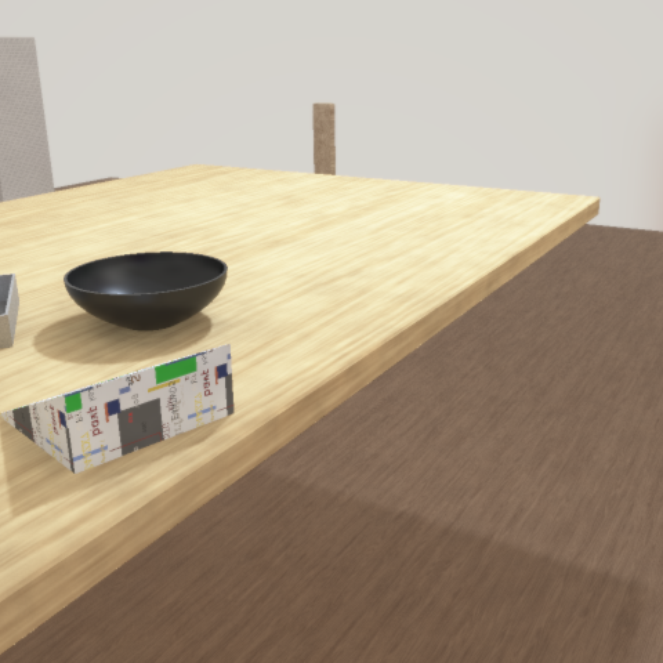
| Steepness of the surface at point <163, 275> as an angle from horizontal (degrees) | 51° |
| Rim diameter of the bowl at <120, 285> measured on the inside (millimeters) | 136 mm |
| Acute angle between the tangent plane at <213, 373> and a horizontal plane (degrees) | 90° |
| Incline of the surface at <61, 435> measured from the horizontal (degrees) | 90° |
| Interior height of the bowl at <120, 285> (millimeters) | 44 mm |
